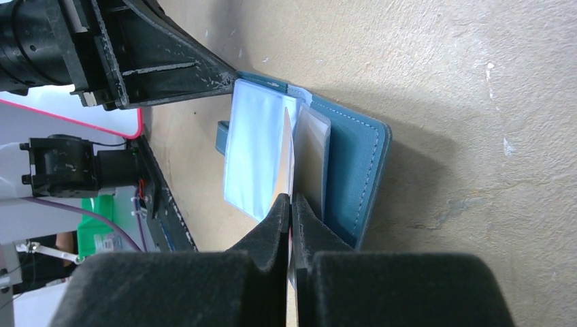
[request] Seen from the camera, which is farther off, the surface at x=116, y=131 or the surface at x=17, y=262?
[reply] surface at x=17, y=262
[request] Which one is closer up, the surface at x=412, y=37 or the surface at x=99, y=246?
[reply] surface at x=412, y=37
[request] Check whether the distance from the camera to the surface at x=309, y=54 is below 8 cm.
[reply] no
